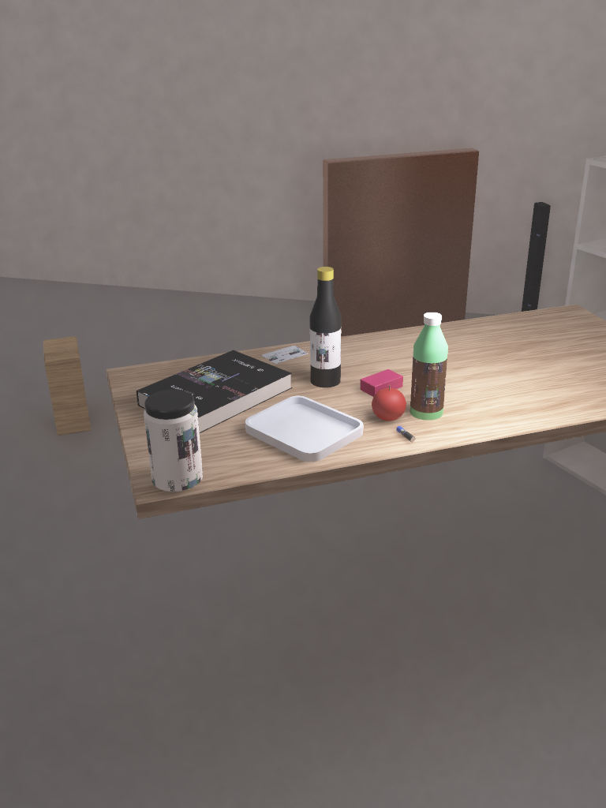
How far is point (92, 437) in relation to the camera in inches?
115.60

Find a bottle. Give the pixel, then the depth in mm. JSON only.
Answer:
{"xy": [429, 370], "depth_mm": 1409}

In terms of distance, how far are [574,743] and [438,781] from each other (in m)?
0.32

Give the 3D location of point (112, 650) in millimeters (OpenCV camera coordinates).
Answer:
(-473, 612, 2001)

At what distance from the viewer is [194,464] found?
1.25m

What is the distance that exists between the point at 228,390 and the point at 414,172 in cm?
191.4

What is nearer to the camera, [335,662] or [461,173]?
[335,662]

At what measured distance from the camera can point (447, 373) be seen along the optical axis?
5.329 ft

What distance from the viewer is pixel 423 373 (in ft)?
4.64

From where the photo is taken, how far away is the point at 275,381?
153.7cm

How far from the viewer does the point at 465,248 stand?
10.903 feet

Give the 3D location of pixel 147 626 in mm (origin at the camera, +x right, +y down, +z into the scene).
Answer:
(-399, 573, 2073)

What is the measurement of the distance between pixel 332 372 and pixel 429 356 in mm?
235

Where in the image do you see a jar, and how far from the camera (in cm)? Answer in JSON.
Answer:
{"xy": [173, 440], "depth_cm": 121.3}

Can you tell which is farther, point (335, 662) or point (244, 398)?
point (335, 662)

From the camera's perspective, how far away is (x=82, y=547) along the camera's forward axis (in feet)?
7.77

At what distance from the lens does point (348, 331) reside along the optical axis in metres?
3.33

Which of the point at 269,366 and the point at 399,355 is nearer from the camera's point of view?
the point at 269,366

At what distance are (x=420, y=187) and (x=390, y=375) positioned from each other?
70.29 inches
